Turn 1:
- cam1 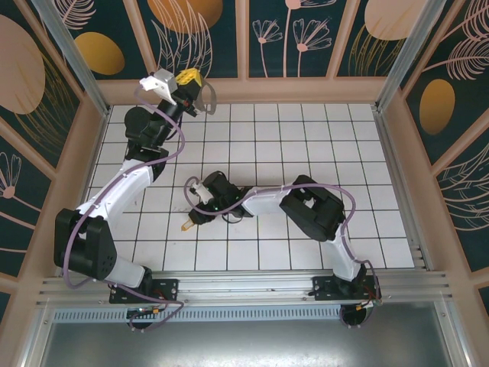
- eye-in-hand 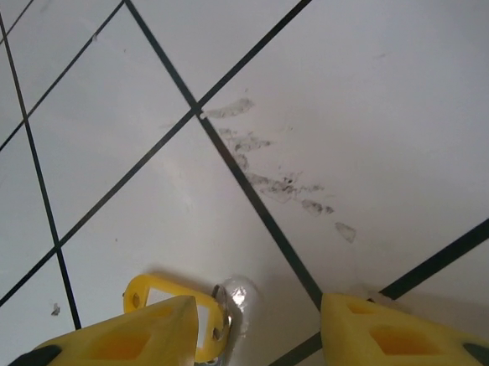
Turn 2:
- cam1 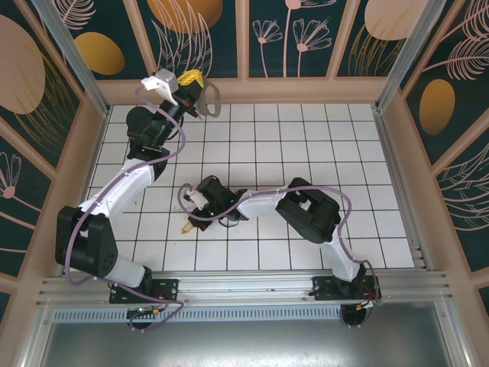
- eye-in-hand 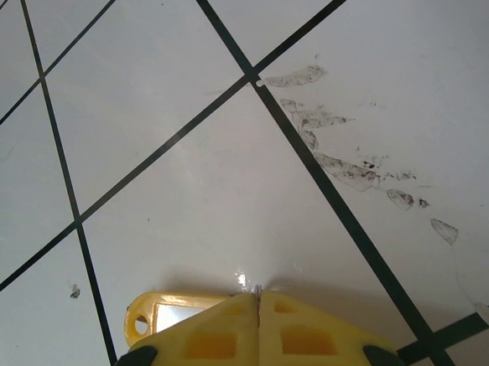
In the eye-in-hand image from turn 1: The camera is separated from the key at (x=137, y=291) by 12.6 centimeters.
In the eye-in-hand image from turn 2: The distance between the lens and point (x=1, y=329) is 15.6 centimeters.
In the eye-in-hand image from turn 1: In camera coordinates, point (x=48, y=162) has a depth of 18.8 centimeters.
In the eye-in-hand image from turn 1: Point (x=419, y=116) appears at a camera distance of 9.6 centimeters.
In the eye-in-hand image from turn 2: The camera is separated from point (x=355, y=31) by 10.5 centimeters.
